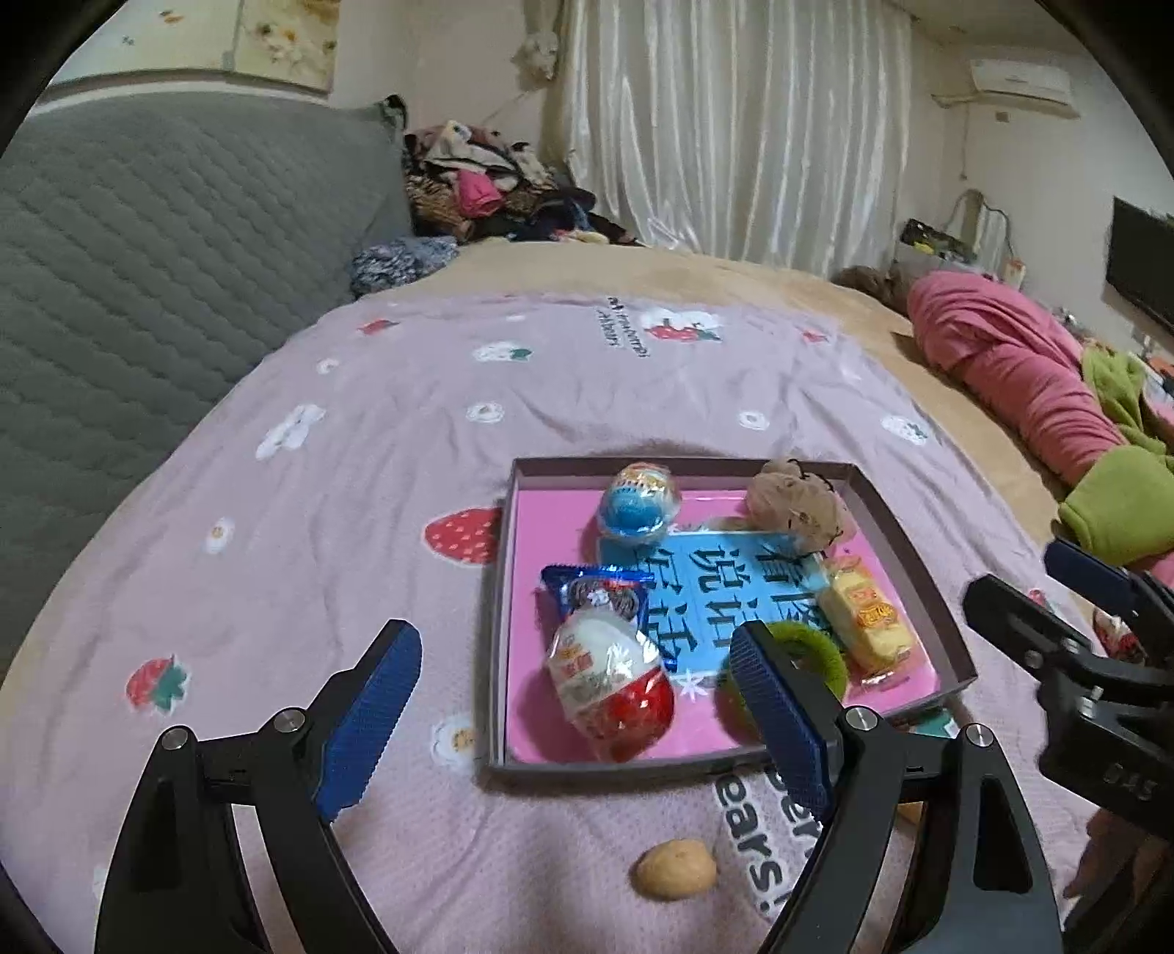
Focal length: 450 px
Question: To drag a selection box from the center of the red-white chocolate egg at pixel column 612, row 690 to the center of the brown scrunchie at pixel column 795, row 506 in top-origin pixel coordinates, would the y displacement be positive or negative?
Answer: Negative

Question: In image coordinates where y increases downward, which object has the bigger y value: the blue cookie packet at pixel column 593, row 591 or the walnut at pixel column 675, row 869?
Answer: The walnut

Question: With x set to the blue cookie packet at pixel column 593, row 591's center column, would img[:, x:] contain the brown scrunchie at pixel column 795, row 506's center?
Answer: Yes

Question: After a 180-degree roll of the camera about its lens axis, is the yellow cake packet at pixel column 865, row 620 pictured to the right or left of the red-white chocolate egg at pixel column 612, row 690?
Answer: Left

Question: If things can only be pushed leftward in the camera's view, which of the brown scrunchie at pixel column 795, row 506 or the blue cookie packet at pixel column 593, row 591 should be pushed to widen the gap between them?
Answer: The blue cookie packet

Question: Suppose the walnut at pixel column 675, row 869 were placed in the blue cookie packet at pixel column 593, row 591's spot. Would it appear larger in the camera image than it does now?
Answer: No

